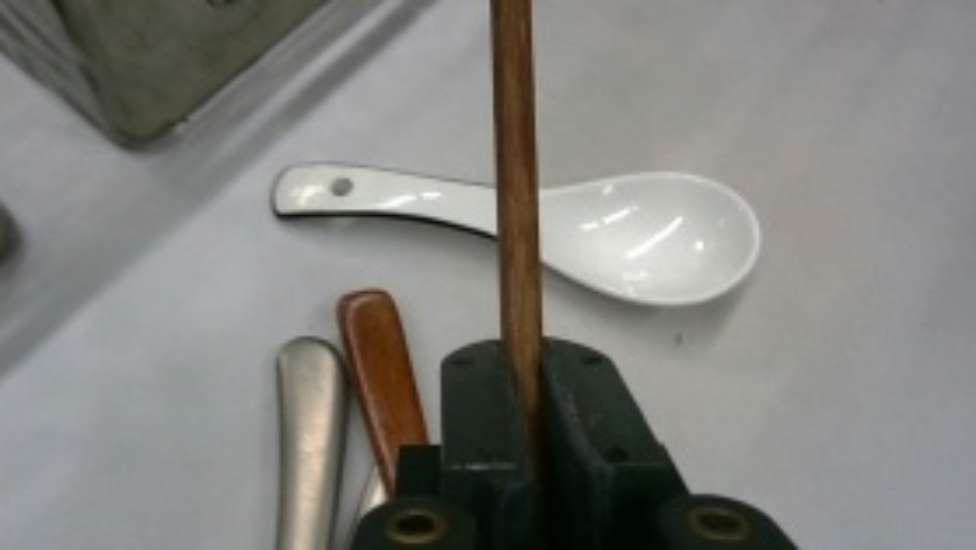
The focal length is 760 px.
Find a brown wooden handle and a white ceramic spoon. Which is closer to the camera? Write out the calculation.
Brown wooden handle: pixel (372, 334), depth ≈ 19.4 cm
White ceramic spoon: pixel (652, 236), depth ≈ 21.6 cm
Compare the depths: 19.4 < 21.6
Closer: brown wooden handle
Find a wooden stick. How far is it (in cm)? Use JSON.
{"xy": [522, 197], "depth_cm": 9.9}
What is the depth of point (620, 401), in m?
0.09
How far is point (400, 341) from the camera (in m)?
0.20
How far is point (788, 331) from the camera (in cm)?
22.8
